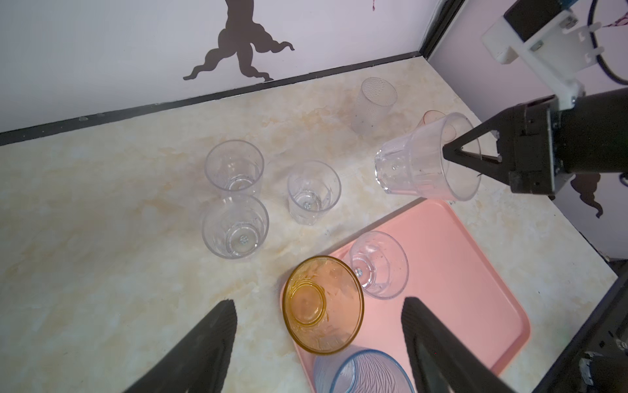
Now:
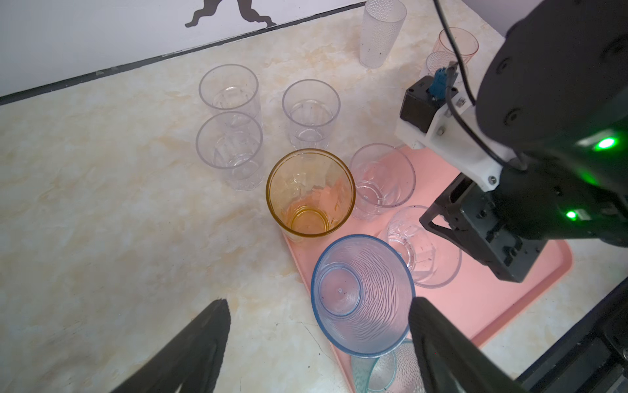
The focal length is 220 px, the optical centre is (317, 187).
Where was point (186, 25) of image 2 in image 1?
[185, 78]
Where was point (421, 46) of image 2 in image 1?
[405, 114]
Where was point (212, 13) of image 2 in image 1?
[212, 68]
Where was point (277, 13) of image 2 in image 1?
[274, 72]
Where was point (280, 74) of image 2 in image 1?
[278, 135]
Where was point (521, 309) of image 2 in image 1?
hidden
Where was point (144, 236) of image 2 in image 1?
[133, 316]
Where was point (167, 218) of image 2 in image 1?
[160, 294]
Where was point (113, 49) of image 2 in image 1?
[102, 97]
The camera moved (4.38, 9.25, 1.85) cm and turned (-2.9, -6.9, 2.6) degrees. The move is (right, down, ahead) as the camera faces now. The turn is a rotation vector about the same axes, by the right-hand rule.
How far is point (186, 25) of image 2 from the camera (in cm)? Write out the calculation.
Match in image 1: (185, 78)
Lens distortion: small, but non-square pixels can throw off triangulation
Depth by eye ≈ 46.2 cm
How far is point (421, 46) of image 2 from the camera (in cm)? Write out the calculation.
Match in image 1: (405, 114)
Lens distortion: small, but non-square pixels can throw off triangulation
Depth by eye ≈ 51.5 cm
